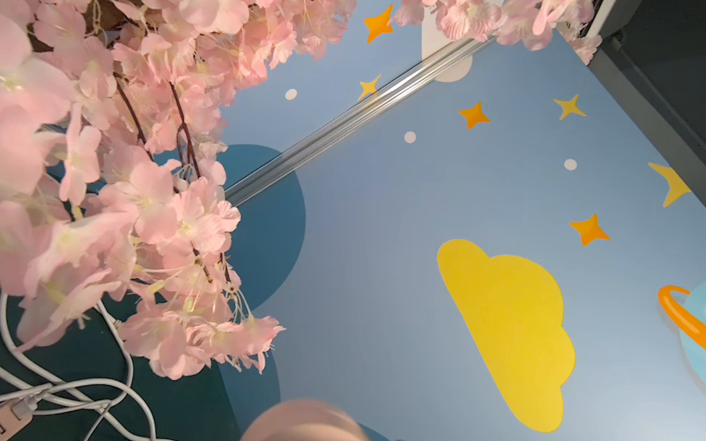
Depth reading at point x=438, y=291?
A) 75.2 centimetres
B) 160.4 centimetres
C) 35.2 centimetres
A) 75.2 centimetres

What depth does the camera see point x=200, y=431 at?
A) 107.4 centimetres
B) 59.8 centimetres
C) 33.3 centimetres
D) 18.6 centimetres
B) 59.8 centimetres

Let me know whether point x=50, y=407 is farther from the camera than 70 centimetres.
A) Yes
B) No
B) No

